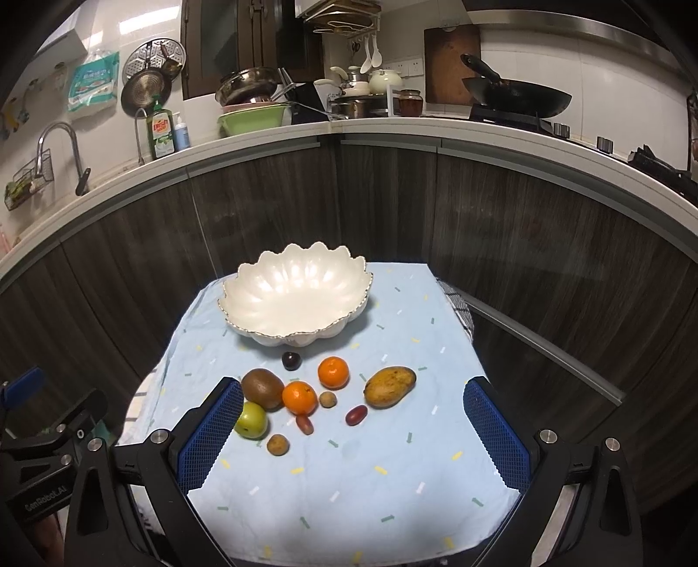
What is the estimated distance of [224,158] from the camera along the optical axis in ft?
1.82

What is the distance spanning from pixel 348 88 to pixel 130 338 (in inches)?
52.51

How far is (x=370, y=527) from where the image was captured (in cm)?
20.9

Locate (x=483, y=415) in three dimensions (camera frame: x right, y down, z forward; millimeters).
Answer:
(48, 43, 85)

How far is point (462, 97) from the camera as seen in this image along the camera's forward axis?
765mm

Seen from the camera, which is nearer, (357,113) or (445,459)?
(445,459)

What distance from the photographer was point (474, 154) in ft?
1.38

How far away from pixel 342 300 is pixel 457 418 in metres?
0.30

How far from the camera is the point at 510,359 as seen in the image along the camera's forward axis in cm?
55.3

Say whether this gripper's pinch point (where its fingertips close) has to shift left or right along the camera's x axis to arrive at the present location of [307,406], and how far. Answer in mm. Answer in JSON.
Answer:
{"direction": "left", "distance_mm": 59}

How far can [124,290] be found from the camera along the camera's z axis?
51.8 cm

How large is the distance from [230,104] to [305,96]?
1.196 feet

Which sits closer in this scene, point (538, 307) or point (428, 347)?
point (428, 347)

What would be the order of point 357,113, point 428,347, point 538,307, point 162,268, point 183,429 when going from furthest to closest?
point 357,113, point 162,268, point 538,307, point 428,347, point 183,429

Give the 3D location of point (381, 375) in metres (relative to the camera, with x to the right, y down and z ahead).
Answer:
(0.038, 0.098, 0.343)

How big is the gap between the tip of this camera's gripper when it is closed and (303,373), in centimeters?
28.6

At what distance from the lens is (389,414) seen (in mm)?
329

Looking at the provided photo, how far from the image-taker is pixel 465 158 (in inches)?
17.40

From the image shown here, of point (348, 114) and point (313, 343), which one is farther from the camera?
point (348, 114)

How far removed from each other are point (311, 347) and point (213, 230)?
448 millimetres

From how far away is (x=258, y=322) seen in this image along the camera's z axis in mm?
474

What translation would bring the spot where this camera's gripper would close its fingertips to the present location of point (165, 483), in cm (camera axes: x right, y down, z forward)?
(-5.0, 1.1, -8.5)

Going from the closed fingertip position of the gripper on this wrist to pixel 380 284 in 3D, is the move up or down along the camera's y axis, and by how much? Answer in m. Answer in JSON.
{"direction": "up", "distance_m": 0.071}

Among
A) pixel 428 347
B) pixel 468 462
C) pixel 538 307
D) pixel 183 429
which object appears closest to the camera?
pixel 183 429

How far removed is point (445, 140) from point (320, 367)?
488mm

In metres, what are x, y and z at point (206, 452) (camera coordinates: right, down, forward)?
(-0.050, 0.052, 0.071)

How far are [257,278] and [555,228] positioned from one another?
589 millimetres
